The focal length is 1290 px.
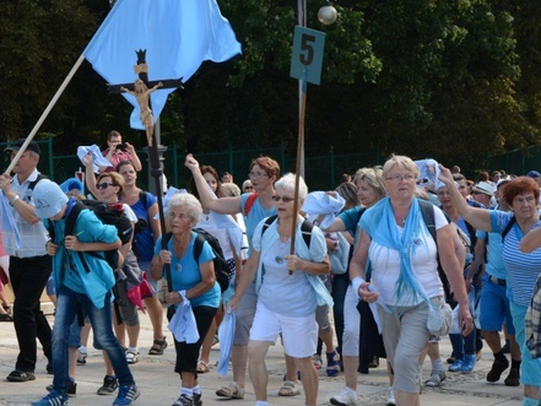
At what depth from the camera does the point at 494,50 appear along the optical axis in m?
33.7

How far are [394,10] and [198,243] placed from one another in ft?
77.7

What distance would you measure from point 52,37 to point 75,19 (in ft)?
2.36

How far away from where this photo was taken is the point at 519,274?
925 cm

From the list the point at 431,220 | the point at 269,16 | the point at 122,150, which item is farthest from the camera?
the point at 269,16

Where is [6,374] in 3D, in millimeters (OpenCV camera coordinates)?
(-2201, 1434, 10690)

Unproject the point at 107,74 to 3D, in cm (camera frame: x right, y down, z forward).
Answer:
(-132, -104, 1036)

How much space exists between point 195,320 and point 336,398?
45.8 inches

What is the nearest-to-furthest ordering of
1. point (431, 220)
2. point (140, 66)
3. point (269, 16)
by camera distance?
point (431, 220) < point (140, 66) < point (269, 16)

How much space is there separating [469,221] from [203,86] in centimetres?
2649

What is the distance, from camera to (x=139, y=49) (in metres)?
10.3

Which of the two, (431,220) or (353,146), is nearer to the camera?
(431,220)

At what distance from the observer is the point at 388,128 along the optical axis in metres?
36.0

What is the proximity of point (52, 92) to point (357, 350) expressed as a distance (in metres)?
22.0

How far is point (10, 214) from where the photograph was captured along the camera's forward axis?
9.79m

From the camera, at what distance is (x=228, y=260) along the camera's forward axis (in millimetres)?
11988

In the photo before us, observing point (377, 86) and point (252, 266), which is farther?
point (377, 86)

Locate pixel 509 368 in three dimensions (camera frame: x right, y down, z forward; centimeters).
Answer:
(208, 144, 1132)

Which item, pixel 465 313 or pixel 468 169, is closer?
pixel 465 313

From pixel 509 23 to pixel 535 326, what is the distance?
26770 mm

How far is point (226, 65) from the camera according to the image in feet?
108

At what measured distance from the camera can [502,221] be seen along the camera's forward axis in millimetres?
9238

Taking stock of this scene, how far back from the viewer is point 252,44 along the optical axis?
29.8 meters
